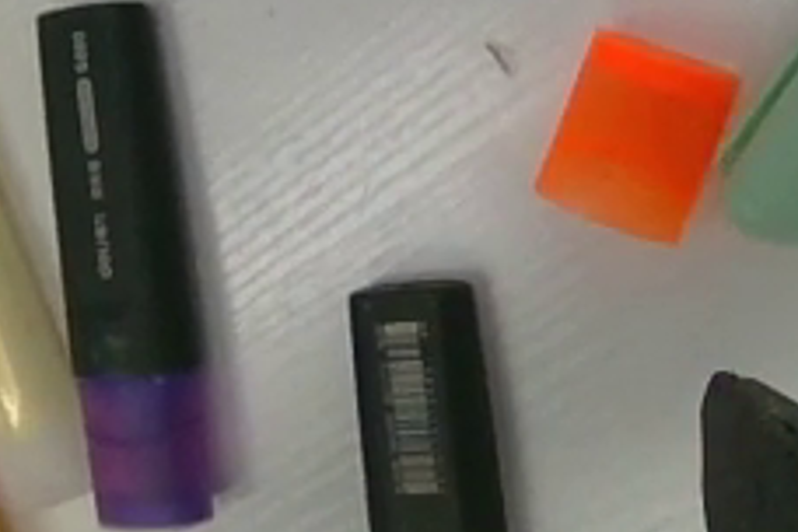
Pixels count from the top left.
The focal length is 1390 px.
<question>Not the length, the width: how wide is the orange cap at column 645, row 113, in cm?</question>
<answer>Around 2.6 cm.</answer>
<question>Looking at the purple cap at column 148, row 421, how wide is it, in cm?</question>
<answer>Around 2.4 cm.</answer>
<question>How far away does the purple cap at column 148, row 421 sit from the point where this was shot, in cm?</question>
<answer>Around 27.2 cm.</answer>
